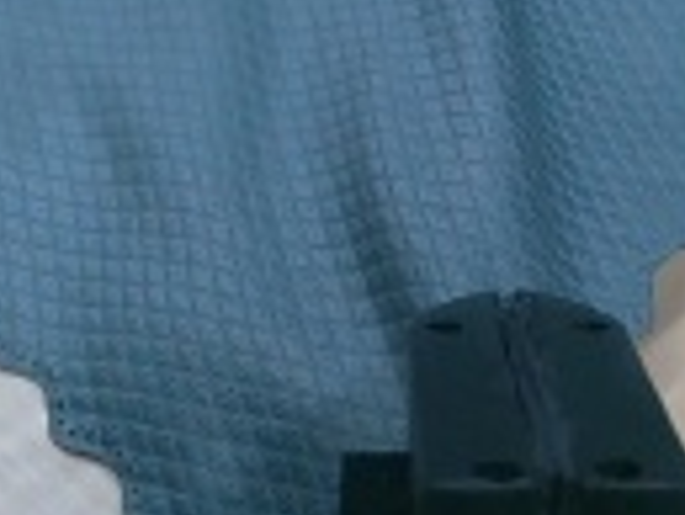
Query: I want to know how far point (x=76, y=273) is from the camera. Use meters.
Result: around 0.125 m
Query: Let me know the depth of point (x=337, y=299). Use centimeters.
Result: around 12.2 cm
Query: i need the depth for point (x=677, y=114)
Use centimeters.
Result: around 13.7 cm
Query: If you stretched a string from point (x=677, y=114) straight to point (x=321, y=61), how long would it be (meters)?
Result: around 0.044 m
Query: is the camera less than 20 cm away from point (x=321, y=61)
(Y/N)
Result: Y
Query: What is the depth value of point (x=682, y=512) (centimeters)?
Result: around 7.5 cm
